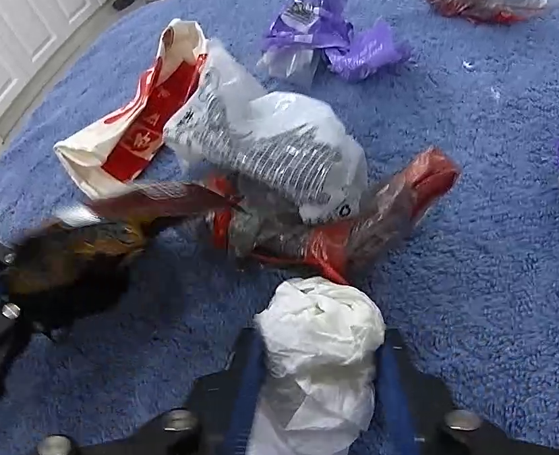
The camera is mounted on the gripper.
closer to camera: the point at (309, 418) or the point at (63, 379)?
The point at (309, 418).

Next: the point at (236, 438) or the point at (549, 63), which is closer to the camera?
The point at (236, 438).

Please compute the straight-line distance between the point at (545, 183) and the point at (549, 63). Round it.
Around 8 cm.

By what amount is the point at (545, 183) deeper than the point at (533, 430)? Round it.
Around 4 cm.

